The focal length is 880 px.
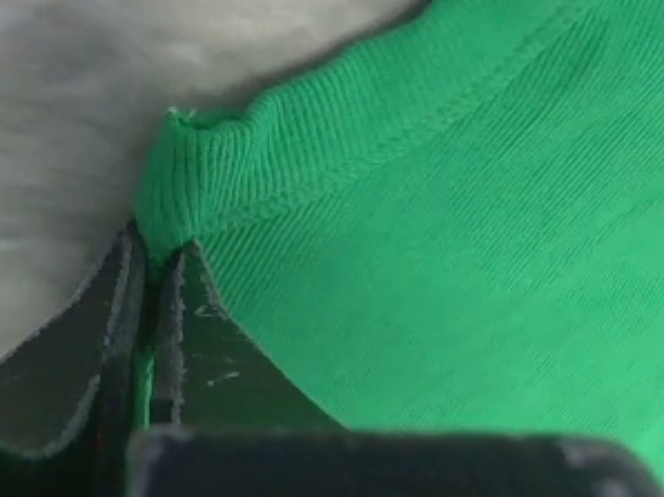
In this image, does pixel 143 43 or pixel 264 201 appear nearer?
pixel 143 43

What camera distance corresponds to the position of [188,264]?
0.416 ft

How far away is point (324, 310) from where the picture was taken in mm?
181

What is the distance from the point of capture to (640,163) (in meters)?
0.20

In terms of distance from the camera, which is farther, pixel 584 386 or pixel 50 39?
pixel 584 386

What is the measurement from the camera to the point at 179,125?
5.58 inches

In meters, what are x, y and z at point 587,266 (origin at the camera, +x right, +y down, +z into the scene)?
(0.057, 0.003, 0.210)

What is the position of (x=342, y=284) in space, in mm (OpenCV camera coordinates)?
(1, 7, 178)

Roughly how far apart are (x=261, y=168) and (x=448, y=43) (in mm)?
41

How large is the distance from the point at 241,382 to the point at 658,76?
13.3 cm

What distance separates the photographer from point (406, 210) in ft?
0.57

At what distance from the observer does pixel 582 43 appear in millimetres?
172

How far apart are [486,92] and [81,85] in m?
0.08

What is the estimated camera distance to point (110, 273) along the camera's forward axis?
4.72 inches

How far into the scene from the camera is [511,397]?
22.3cm

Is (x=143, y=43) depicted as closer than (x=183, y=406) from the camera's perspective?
No

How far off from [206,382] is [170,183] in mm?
67

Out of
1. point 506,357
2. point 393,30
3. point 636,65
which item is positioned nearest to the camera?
point 393,30

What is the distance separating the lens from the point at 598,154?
0.626 feet

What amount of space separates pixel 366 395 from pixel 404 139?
0.208 ft

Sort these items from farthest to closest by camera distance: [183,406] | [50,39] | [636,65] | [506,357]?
[506,357] > [636,65] > [50,39] > [183,406]

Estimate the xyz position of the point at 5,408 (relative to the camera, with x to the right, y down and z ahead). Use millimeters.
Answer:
(-29, 14, 75)
